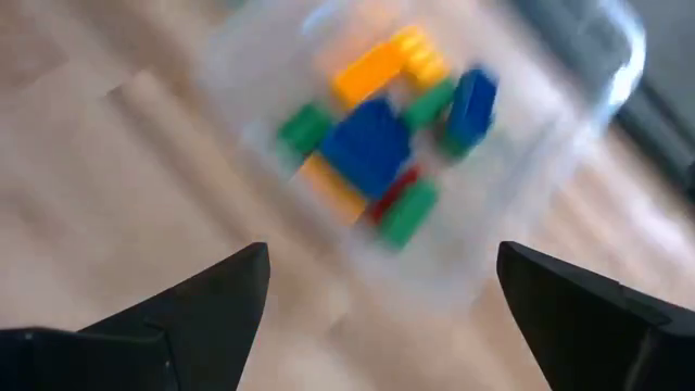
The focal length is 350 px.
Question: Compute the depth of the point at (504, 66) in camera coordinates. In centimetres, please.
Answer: 39.5cm.

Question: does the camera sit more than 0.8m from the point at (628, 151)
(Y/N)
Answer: N.

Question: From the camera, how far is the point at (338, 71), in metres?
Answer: 0.346m.

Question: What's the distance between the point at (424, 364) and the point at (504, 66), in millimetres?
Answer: 326mm.

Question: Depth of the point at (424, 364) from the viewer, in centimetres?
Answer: 32.0cm.

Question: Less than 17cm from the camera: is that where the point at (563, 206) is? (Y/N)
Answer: N.

